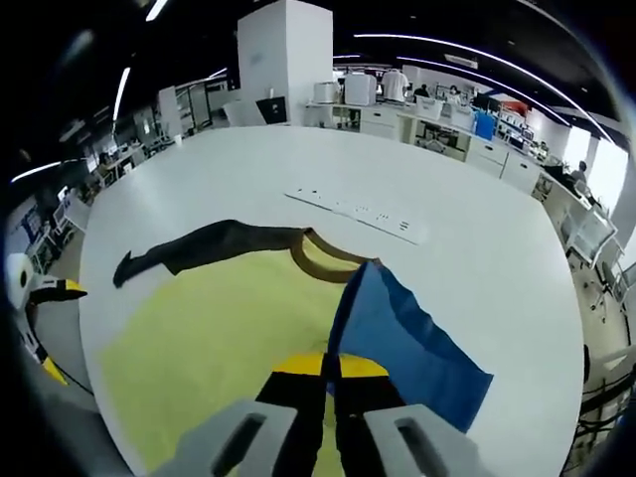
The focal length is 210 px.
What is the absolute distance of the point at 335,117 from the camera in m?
2.58

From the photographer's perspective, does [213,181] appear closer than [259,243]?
No

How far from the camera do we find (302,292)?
0.26 meters

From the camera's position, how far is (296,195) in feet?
1.40

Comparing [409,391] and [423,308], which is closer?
[409,391]

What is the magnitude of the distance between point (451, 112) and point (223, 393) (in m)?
2.37

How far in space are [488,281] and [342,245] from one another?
24.7 cm

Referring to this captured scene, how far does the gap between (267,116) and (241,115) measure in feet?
2.46

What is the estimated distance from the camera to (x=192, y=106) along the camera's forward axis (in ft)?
12.69

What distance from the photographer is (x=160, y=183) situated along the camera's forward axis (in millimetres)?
582

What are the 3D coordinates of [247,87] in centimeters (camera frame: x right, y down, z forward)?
(-113.8, -239.2, 211.6)

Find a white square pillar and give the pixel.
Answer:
(284, 60)

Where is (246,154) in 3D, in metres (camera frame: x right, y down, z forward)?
(-0.294, -0.368, 0.661)

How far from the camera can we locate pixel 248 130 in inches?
40.12

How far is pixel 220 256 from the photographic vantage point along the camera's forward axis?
30.1cm

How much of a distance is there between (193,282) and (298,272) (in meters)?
0.16

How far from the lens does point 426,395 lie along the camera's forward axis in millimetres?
155

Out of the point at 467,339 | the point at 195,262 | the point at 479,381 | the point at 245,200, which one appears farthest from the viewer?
the point at 245,200
